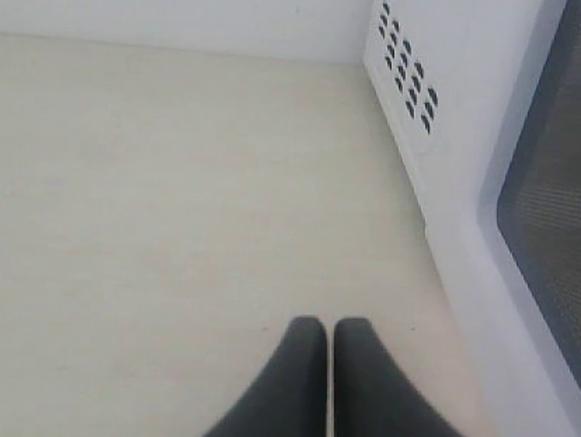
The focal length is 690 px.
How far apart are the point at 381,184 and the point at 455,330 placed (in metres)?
0.154

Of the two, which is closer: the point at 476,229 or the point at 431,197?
the point at 476,229

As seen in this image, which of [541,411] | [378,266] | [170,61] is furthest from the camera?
[170,61]

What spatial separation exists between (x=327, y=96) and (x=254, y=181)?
0.169 m

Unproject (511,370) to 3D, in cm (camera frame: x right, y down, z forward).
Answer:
(11.0, 7.5, 33.9)

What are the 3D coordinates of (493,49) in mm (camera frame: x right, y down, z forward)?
(109, -91, 367)

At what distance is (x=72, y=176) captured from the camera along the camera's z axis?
48.4 centimetres

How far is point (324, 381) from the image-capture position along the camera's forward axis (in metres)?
0.092

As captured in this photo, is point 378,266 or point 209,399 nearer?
point 209,399

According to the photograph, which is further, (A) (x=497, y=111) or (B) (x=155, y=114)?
(B) (x=155, y=114)

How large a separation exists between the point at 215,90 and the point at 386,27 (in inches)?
6.31

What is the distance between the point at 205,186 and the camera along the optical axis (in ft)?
1.616

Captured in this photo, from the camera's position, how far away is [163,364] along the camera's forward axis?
1.166 feet

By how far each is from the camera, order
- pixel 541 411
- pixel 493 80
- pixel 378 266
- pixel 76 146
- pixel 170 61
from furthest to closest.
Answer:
pixel 170 61
pixel 76 146
pixel 378 266
pixel 493 80
pixel 541 411

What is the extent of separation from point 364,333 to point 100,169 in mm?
420

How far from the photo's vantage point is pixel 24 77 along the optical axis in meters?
0.595

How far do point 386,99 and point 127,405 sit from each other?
357 millimetres

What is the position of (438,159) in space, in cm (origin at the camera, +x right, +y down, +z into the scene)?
(9.9, -3.9, 45.6)

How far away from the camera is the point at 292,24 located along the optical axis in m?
0.659

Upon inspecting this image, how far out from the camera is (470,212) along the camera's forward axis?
40.0 centimetres

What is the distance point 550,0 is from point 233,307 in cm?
22.9

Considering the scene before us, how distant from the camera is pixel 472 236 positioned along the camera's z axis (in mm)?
400

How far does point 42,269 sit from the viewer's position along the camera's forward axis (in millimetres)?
405
